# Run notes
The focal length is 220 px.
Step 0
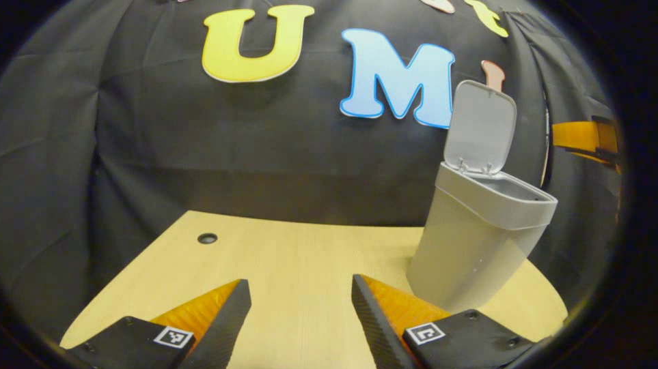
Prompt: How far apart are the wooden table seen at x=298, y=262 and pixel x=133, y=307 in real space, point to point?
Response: Measured in 3D, the distance from the wooden table seen at x=298, y=262 to pixel x=133, y=307 is 0.401 metres.

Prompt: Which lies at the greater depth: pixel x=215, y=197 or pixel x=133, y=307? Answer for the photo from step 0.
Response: For pixel x=215, y=197 versus pixel x=133, y=307, the deeper object is pixel x=215, y=197.

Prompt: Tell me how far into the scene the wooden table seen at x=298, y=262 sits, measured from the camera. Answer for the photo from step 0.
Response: The wooden table seen at x=298, y=262 is at a depth of 0.492 metres.

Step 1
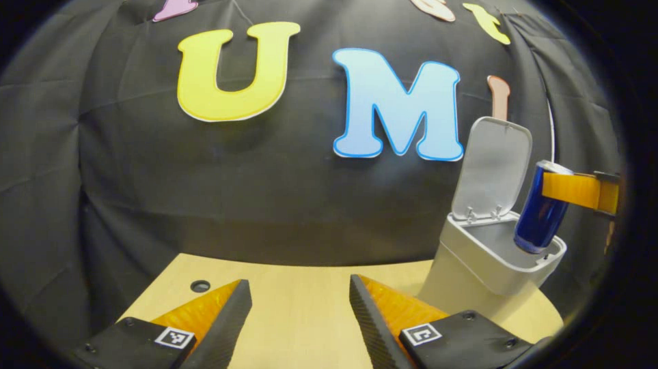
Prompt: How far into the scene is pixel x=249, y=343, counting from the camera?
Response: The range from the camera to pixel x=249, y=343 is 0.308 metres.

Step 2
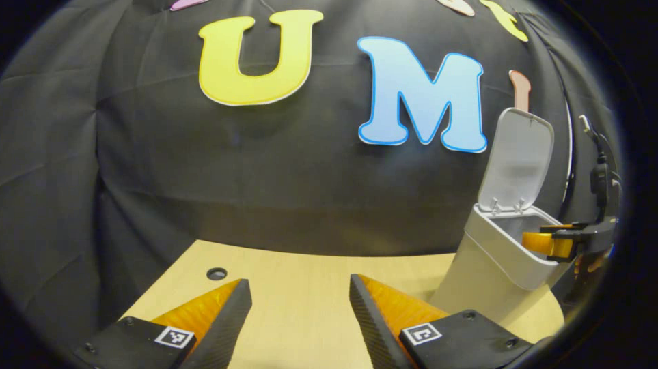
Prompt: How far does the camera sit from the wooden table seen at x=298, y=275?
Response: From the viewpoint of this photo, the wooden table seen at x=298, y=275 is 0.527 metres away.

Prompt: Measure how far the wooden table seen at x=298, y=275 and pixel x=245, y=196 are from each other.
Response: The distance from the wooden table seen at x=298, y=275 to pixel x=245, y=196 is 0.282 metres.

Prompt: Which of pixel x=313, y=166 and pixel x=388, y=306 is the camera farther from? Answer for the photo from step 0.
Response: Between pixel x=313, y=166 and pixel x=388, y=306, the object deeper in the scene is pixel x=313, y=166.

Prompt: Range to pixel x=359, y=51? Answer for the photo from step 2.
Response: Pixel x=359, y=51 sits 0.457 metres from the camera.

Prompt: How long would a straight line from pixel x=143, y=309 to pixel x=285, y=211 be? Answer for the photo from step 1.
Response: The 3D distance between pixel x=143, y=309 and pixel x=285, y=211 comes to 0.494 metres.

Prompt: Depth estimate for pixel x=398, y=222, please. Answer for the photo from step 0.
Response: In camera coordinates, pixel x=398, y=222 has a depth of 0.702 metres.

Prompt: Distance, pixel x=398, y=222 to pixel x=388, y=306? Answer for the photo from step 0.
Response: A string stretched from pixel x=398, y=222 to pixel x=388, y=306 would measure 0.642 metres.

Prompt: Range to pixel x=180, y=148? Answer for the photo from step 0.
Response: Seen from the camera, pixel x=180, y=148 lies at a depth of 0.562 metres.

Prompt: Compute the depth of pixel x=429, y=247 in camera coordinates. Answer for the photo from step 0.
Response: Pixel x=429, y=247 lies at roughly 0.383 metres from the camera.

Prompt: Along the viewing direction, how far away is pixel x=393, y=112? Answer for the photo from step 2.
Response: The camera sees pixel x=393, y=112 at a depth of 0.498 metres.

